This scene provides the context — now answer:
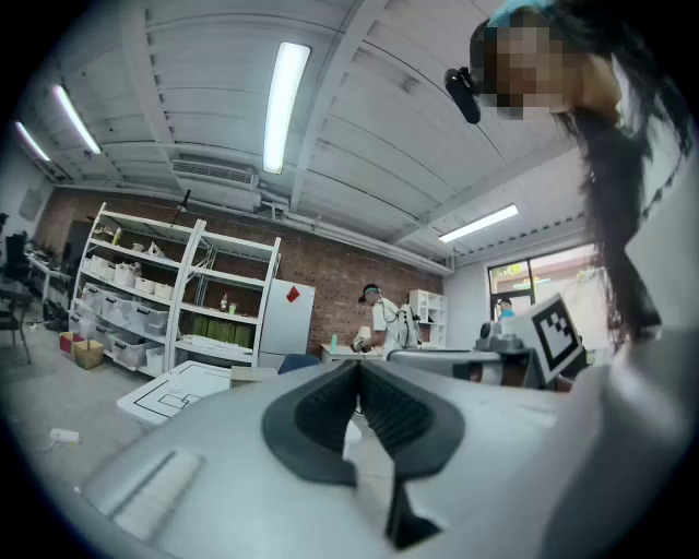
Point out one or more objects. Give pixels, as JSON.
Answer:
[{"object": "table", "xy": [180, 392]}]

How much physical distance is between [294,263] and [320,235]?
635 mm

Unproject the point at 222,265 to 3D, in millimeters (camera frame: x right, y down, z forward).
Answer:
(-1906, -194, 2047)

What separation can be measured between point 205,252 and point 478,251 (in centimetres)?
510.4

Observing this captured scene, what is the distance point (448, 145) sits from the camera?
4.131 ft

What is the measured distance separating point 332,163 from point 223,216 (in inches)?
74.95

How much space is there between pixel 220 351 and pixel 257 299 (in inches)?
35.70

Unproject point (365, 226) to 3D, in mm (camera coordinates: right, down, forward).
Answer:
(238, -980, 2982)

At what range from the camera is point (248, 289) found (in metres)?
2.154

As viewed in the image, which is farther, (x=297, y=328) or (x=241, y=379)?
(x=297, y=328)

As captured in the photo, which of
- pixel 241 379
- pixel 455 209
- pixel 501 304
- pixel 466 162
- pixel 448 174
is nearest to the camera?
pixel 241 379

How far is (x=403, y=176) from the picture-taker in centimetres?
177.5

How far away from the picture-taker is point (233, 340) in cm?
166.7

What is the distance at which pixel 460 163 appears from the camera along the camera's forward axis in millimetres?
1411

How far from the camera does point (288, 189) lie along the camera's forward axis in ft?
7.190

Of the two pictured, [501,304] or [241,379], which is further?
[501,304]

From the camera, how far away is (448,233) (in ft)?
7.179

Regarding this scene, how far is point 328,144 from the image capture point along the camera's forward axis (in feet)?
4.806
